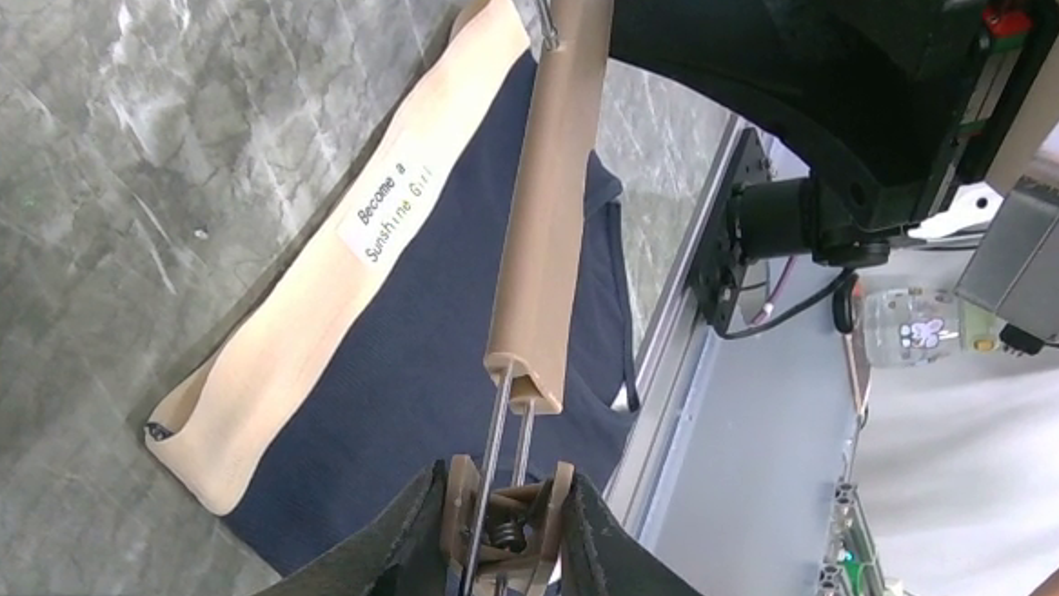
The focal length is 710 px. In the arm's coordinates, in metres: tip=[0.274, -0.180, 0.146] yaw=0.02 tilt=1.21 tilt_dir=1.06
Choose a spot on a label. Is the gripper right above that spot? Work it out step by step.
Label: pixel (387, 211)
Where the gripper would land: (508, 487)
Error right in the picture: about 0.077 m, after correcting for the viewing angle (in raw pixels, the point is left of the landing spot)
Error up in the picture: about 0.104 m
Picture right, in the arm's axes = (cos(yaw), sin(yaw)) = (cos(0.02), sin(0.02)) = (1.000, 0.020)
Picture up, in the arm's axes = (-sin(yaw), cos(yaw)) = (-0.020, 1.000)
Move = error right * picture right + error up * picture up = 0.077 * (1.000, 0.020) + 0.104 * (-0.020, 1.000) = (0.075, 0.106) m
Goal = tip + move = (0.274, -0.180) + (0.075, 0.106) = (0.349, -0.074) m
Distance to move = sqrt(0.075^2 + 0.106^2) = 0.130 m
Lined up (within 0.02 m)? 0.130 >= 0.02, so no
